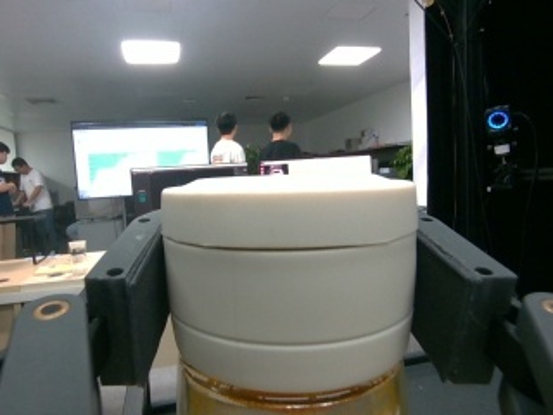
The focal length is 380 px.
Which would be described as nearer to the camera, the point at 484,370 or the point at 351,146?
the point at 484,370

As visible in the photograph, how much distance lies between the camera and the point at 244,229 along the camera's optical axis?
0.062 meters

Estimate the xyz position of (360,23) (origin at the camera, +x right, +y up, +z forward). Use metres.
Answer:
(0.731, 1.624, 3.348)

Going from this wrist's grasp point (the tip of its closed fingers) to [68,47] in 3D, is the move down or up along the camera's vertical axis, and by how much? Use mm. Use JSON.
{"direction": "up", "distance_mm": 1486}

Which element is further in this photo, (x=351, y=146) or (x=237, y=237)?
(x=351, y=146)

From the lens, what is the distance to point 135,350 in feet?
0.224

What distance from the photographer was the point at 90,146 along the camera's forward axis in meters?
3.633

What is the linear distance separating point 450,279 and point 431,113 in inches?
53.50

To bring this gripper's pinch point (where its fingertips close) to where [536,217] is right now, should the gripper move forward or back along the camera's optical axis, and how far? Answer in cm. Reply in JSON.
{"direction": "forward", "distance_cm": 105.5}

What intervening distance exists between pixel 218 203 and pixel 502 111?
4.263 ft

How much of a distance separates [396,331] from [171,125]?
4.176 meters

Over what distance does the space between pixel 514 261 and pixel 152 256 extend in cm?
139.5

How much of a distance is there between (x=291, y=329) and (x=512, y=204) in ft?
4.438

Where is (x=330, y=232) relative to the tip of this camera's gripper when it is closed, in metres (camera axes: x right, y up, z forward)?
(0.006, 0.003, -0.051)

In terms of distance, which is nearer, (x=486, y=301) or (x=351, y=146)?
(x=486, y=301)

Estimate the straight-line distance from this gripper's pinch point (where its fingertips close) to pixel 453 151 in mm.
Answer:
1333

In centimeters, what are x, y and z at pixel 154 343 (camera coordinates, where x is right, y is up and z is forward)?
(-2.6, -2.9, 7.8)

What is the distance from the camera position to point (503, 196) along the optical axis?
1.222 meters

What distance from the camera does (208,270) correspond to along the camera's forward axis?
0.213 feet

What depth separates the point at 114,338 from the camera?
0.067 meters

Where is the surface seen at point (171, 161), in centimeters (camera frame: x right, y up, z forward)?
(-113.8, 49.6, 399.1)

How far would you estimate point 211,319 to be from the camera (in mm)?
66

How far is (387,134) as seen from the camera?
17.740 feet

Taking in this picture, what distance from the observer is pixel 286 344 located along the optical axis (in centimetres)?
6.3

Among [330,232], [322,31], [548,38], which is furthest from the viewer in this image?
[322,31]

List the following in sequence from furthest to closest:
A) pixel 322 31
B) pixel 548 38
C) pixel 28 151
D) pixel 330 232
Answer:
pixel 28 151, pixel 322 31, pixel 548 38, pixel 330 232

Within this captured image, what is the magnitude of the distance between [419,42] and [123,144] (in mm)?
2853
